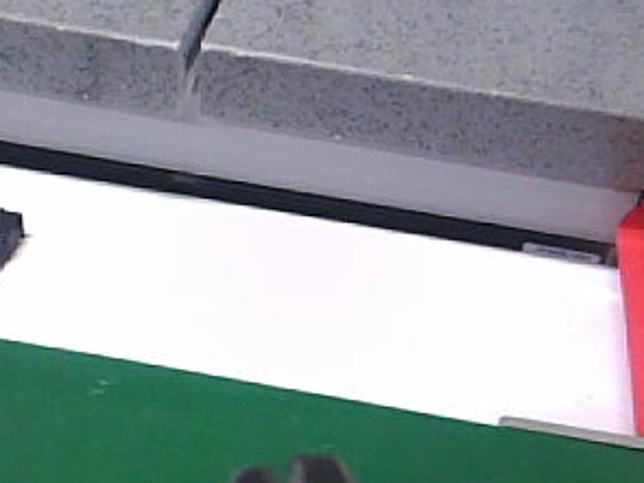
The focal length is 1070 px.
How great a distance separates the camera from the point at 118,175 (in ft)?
1.834

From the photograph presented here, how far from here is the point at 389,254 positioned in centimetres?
53.8

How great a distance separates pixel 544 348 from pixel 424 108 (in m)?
0.123

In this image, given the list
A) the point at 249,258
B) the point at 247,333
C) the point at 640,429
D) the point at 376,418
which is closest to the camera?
the point at 376,418

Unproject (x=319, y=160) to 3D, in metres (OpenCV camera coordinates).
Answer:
(-0.001, -0.040, 0.535)

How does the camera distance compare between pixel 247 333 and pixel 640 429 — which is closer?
pixel 640 429

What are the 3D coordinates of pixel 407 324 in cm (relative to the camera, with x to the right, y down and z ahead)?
(4.0, 3.9, 50.2)

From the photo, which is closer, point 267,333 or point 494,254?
point 267,333

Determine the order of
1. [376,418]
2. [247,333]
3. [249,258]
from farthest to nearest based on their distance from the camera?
1. [249,258]
2. [247,333]
3. [376,418]

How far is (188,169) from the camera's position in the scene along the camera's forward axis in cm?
55.2

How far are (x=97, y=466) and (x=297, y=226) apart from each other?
228 mm

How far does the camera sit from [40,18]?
490mm

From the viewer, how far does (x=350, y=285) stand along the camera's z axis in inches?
20.40

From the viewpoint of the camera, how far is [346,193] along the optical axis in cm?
55.0

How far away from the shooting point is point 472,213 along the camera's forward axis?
547 millimetres

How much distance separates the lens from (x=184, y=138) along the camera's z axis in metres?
0.537

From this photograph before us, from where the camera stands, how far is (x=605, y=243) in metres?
0.547

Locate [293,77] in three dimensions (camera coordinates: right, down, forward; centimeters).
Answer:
(-1.3, -7.4, 48.9)

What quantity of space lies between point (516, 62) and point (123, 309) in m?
0.214

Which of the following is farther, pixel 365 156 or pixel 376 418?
pixel 365 156

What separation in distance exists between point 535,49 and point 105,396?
271mm

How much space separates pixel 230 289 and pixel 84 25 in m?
0.139

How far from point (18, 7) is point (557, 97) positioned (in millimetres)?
249
